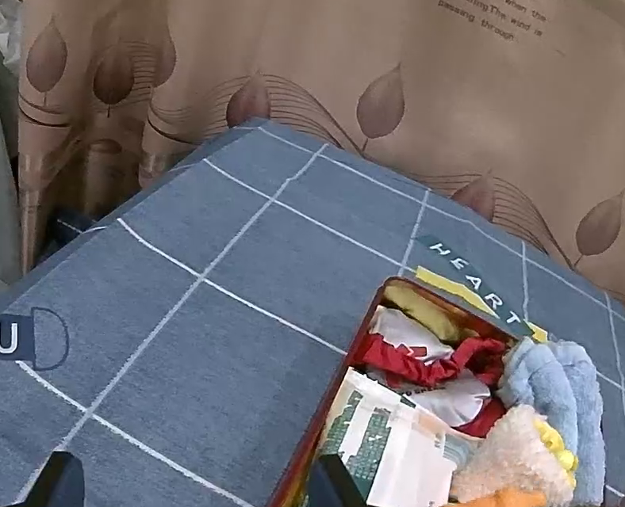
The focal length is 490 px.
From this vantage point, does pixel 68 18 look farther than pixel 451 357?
Yes

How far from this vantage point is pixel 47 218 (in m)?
0.626

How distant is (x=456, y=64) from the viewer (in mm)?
471

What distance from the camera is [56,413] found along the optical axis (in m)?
0.209

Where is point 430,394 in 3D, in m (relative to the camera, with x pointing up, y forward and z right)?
(-0.077, 0.264, 0.070)

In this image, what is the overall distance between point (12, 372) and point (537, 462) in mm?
272

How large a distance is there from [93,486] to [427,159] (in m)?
0.471

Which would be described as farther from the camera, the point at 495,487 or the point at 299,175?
the point at 299,175

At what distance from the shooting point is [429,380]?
275 mm

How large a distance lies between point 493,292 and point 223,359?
0.877 ft

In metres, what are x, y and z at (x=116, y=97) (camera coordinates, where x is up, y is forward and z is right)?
(0.227, 0.619, -0.259)

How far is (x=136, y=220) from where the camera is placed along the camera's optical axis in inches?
13.05

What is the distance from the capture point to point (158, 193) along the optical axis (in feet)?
1.192

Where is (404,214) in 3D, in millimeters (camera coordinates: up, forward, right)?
(40, 482, 92)

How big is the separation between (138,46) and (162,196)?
33.6 cm

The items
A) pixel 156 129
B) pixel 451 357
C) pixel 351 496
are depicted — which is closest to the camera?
pixel 351 496

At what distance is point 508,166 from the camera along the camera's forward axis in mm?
511

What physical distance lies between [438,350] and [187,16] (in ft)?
1.347

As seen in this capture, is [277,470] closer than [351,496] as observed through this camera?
No

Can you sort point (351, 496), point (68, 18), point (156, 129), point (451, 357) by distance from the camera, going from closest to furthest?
point (351, 496) < point (451, 357) < point (68, 18) < point (156, 129)

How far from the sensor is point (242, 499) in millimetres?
212

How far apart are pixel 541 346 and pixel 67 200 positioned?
0.642 m

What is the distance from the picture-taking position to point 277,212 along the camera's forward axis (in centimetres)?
41.0
